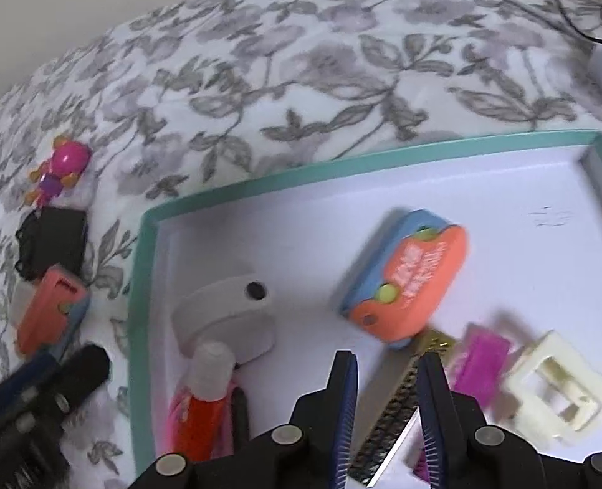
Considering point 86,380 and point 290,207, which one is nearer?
point 86,380

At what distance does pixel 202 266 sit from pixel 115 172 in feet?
0.48

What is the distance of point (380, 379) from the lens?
183 millimetres

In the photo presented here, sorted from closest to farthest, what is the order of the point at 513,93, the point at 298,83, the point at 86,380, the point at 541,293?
the point at 86,380, the point at 541,293, the point at 513,93, the point at 298,83

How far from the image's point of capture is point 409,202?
8.60 inches

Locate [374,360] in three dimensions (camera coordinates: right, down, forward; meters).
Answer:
(0.036, 0.059, 0.188)

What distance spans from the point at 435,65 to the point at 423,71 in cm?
1.3

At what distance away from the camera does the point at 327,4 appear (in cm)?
33.7

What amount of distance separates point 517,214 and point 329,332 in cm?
12.8

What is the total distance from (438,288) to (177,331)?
0.425 feet

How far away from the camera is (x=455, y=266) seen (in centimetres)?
17.8

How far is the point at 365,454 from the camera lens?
15.1 cm

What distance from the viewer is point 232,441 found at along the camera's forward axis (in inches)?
6.72

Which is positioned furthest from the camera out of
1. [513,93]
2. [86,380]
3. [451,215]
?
[513,93]

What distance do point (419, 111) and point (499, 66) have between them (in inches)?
3.34

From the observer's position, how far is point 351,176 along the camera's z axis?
0.722 feet

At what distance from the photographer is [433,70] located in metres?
0.26

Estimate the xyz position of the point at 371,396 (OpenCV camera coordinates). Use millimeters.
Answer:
(33, 77, 180)

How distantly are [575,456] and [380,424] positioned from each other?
0.11 meters

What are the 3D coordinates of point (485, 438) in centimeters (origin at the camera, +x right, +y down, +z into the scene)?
(3.7, 4.2, 6.7)

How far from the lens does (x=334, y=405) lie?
0.300 feet

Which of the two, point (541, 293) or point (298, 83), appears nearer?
point (541, 293)
